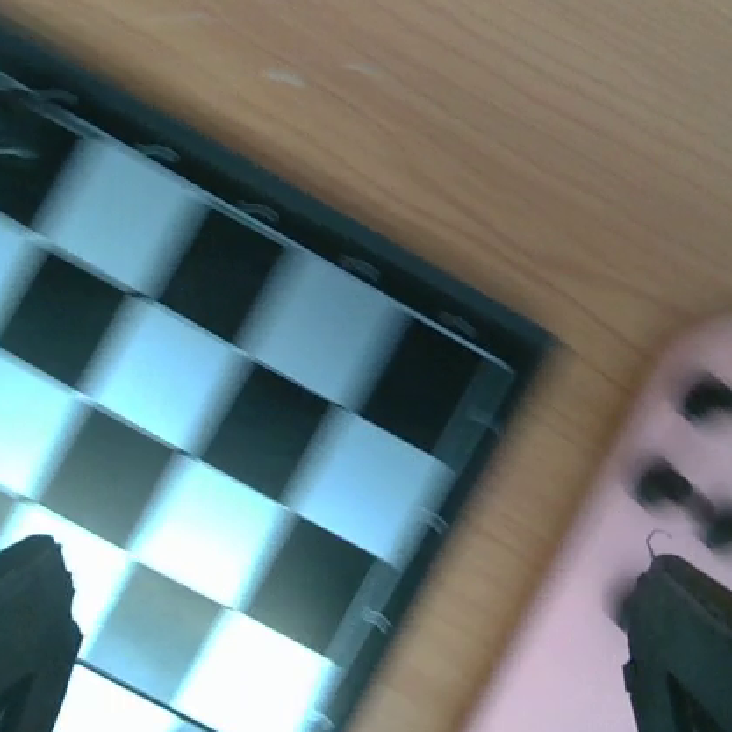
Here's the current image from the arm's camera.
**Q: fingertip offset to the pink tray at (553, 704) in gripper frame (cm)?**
5.9 to the right, then 11.6 down, then 6.8 forward

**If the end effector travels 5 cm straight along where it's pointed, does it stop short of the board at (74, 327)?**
yes

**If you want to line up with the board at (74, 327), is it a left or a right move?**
left

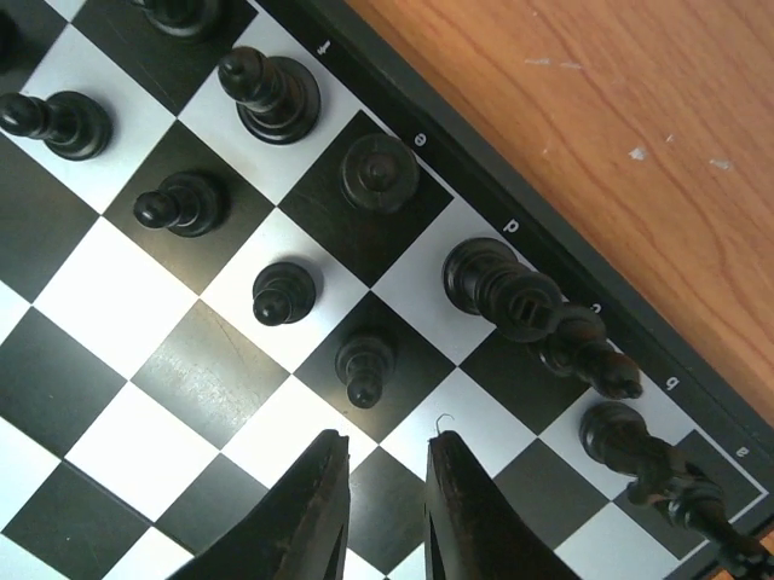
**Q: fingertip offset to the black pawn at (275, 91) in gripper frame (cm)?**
2.3 to the left, then 6.7 up, then 2.7 forward

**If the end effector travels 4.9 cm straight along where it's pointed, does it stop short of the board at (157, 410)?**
no

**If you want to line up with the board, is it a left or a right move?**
left

